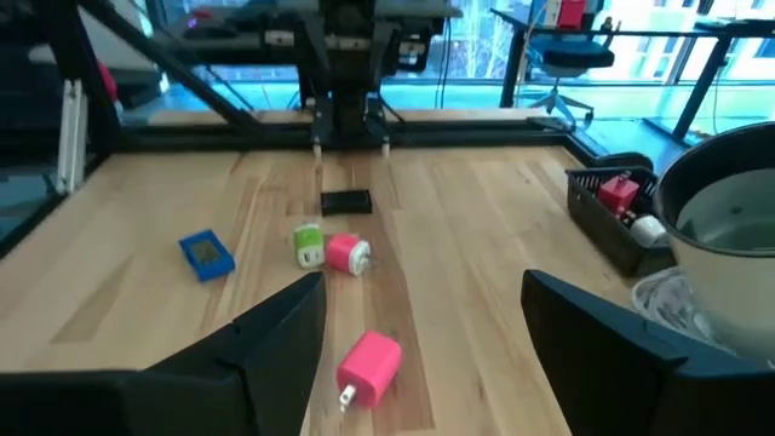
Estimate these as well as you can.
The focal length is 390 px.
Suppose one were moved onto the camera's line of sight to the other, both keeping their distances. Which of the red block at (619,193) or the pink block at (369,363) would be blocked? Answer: the red block
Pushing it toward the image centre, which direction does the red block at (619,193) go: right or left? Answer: left
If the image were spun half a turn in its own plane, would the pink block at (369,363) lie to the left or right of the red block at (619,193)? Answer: right
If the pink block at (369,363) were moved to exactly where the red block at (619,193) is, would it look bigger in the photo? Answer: no
